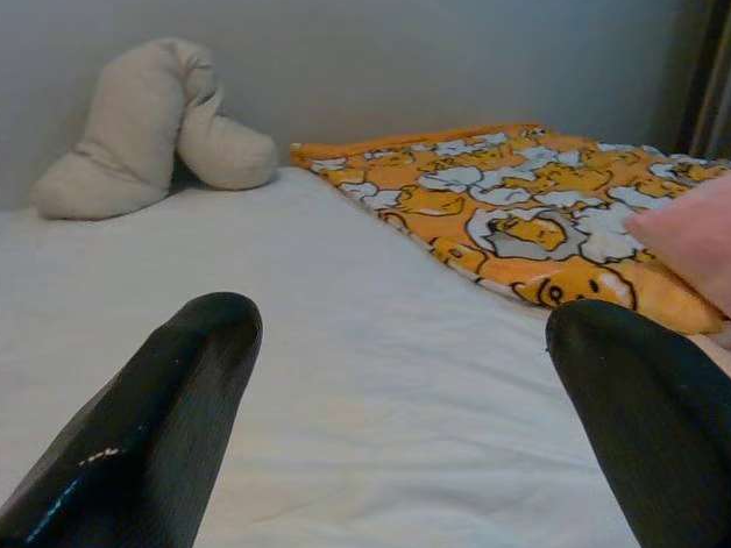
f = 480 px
<question>Please estimate how far pixel 325,420 lies from pixel 645,435. (in inches) No need to be exact. Digits only.</question>
<answer>14</answer>
<question>Please estimate how far pixel 22,398 lies from pixel 489,528. (in inches) No need to be exact. Digits only.</question>
<answer>17</answer>
<question>Please estimate how far pixel 161,374 lies from pixel 385,374. (in inches) No need to be exact. Digits only.</question>
<answer>16</answer>
<question>Where along the depth axis is pixel 489,528, counting from the camera (inches)? No need to be exact. Digits only.</question>
<answer>12</answer>
<question>Tell me the distance from the viewpoint to pixel 186,362. (in inches) No need to be exact. Digits only.</question>
<answer>3</answer>
<question>Estimate depth: pixel 645,435. (in inches) No need to be exact. Digits only.</question>
<answer>3</answer>
<question>Between pixel 161,374 and pixel 325,420, which is nearer the lens?</question>
<answer>pixel 161,374</answer>
<question>For this image, determine the depth of pixel 385,374. (in inches) No need to be exact. Digits only.</question>
<answer>18</answer>
